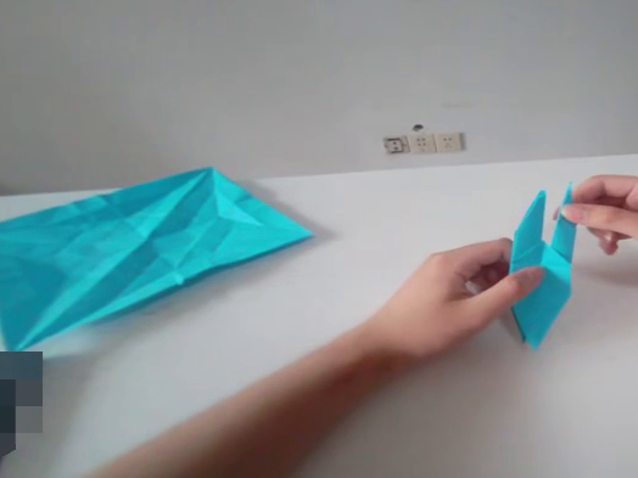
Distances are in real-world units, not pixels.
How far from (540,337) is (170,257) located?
1.123 ft

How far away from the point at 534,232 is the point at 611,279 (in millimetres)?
118

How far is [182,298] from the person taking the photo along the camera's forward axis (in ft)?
1.299

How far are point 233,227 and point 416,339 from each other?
10.97 inches

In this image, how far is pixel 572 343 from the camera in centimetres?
23.5

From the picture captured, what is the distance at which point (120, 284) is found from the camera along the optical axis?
42.6cm

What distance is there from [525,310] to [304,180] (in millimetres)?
351

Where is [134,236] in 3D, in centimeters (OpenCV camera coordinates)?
(-15.2, -0.2, 48.7)

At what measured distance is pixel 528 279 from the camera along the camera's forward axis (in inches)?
8.70

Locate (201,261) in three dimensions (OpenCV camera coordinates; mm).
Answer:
(-91, 27, 427)

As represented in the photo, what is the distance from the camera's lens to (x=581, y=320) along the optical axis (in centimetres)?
24.5

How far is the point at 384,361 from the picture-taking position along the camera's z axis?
241mm

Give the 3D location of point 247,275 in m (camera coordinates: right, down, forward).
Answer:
(-0.054, 0.042, 0.398)

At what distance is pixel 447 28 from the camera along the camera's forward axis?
3.599ft

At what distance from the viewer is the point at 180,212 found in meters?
0.502

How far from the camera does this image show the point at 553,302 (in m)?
0.223

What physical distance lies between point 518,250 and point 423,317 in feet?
0.280
